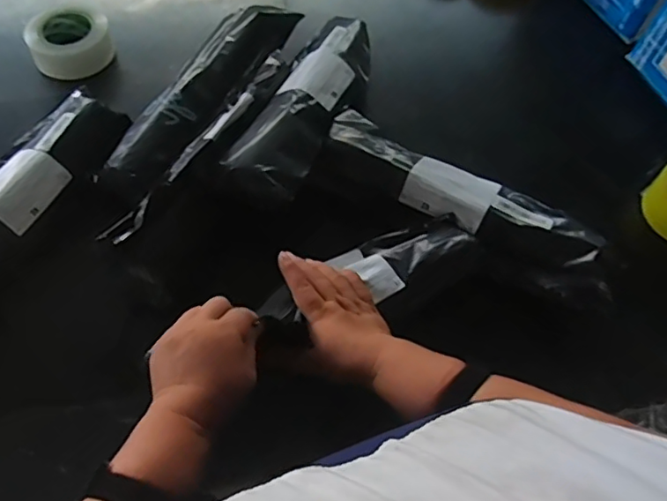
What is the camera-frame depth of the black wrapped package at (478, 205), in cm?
68.4
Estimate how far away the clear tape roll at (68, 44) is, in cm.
87.3
